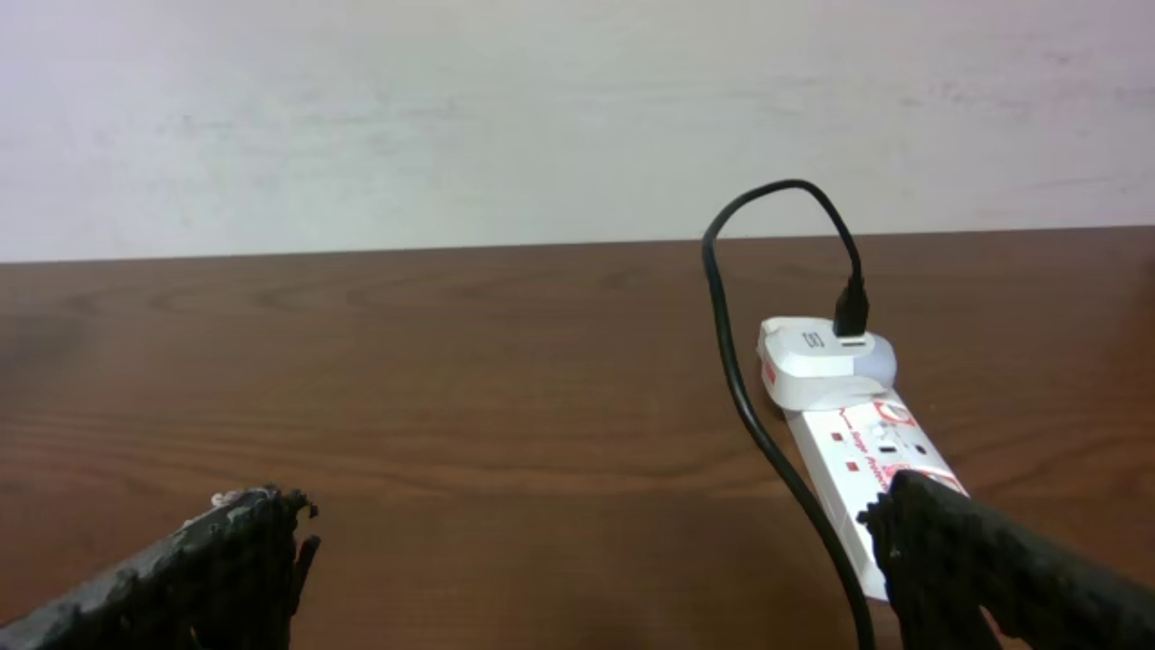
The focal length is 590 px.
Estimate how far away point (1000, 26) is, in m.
0.500
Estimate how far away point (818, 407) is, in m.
0.334
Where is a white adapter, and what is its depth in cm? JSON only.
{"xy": [827, 372], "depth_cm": 33.1}
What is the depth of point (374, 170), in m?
0.597
